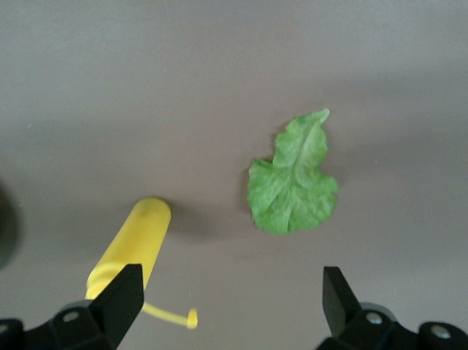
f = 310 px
If the gripper's lateral error is its position minus the leaf's, with rightward positive in the camera view, is that error positive or negative? negative
If the two objects switched spots, which would shift right in the camera's view, the leaf or the yellow squeeze bottle near (136, 245)? the yellow squeeze bottle
